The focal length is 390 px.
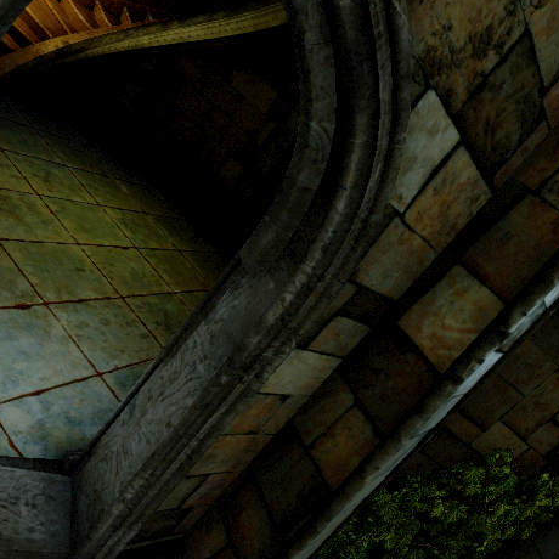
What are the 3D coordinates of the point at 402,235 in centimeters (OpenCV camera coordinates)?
(67, -23, 211)

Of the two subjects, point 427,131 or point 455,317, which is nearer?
point 427,131

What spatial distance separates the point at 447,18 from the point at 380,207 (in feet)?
2.33

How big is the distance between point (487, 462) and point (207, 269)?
6.17 m

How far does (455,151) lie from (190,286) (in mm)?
5996

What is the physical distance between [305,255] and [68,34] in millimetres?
7183

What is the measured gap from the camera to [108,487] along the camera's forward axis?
2619 millimetres

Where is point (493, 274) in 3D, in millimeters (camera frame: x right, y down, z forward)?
(1221, -24, 2157)

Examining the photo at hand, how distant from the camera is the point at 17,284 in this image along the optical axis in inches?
186

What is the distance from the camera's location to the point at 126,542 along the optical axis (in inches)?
102

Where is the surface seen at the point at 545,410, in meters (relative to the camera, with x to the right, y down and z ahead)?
(2.99, 1.48, 4.10)

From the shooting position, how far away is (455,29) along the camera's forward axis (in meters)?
1.54

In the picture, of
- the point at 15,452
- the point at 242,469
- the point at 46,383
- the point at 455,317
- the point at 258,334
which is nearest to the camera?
the point at 258,334

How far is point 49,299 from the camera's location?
4.86 meters

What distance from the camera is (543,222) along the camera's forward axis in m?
2.06

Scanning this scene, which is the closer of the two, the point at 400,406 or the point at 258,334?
the point at 258,334

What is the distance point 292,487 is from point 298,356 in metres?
1.06

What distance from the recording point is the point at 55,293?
501 cm

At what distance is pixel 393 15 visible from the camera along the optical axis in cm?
137

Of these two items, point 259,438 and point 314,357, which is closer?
point 314,357

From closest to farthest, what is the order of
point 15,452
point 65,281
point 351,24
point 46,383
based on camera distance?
1. point 351,24
2. point 15,452
3. point 46,383
4. point 65,281

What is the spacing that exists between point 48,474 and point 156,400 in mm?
1346

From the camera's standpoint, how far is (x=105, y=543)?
2.59 m
